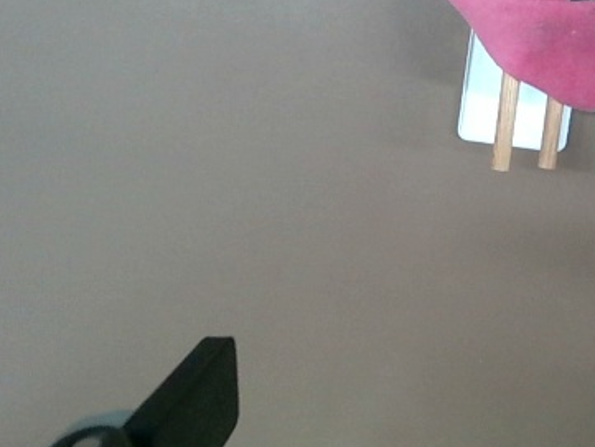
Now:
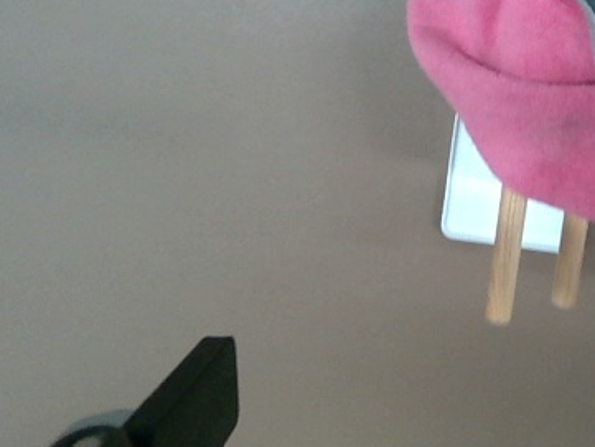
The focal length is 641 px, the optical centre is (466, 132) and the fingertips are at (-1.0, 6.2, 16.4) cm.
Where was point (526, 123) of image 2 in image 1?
[518, 25]
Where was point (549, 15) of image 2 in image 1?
out of view
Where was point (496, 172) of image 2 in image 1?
[499, 61]
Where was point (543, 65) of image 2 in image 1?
out of view
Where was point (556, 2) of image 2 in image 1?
out of view
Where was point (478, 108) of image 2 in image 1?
[486, 18]
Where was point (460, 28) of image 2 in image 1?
out of view
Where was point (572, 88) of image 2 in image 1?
[549, 1]
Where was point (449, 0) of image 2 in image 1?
out of view
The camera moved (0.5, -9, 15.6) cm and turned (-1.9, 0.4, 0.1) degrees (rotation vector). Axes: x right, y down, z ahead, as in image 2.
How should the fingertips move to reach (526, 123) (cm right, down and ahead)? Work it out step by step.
Same point in image 1: (518, 25)
Lens distortion: small
Without the rotation = (518, 25) rotated by (1.9, -0.4, -0.1) degrees = (514, 3)
Disparity in y = 3 − 123 = -120 px
Pixels from centre = 3 − 132 = -129 px
Depth = (focal length × move down − pixels from centre × move ahead) ÷ disparity = (641 × (-9) − (-129) × 15.6) ÷ (-120) = (-5769 − (-2012.4)) ÷ (-120) = -3756.6 ÷ (-120) = 31.3 cm
Right of the camera = (x − centre x) × depth ÷ focal length = (526 − 466) × 31.3 ÷ 641 = 2.9 cm
Down from the camera = (y − centre y) × depth ÷ focal length = (123 − 132) × 31.3 ÷ 641 = -0.4 cm
Offset = (right, down, depth) − fingertips = (2.9, -0.4, 31.3) − (-1.0, 6.2, 16.4) = (3.9, -6.6, 14.9) cm
Between the fingers? no
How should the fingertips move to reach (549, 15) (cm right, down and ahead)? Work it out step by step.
Same point in image 1: out of view, so can't triangulate
Depth by eye ≈ 31.4 cm
Right of the camera = (x − centre x) × depth ÷ focal length = (549 − 466) × 31.4 ÷ 641 = 4.1 cm
Down from the camera = (y − centre y) × depth ÷ focal length = (15 − 132) × 31.4 ÷ 641 = -5.7 cm
Offset = (right, down, depth) − fingertips = (4.1, -5.7, 31.4) − (-1.0, 6.2, 16.4) = (5.1, -11.9, 15.0) cm
Between the fingers? no
